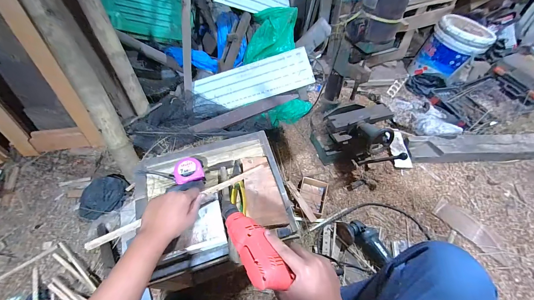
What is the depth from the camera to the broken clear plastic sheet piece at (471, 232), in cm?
93.0
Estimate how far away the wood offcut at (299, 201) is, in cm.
95.5
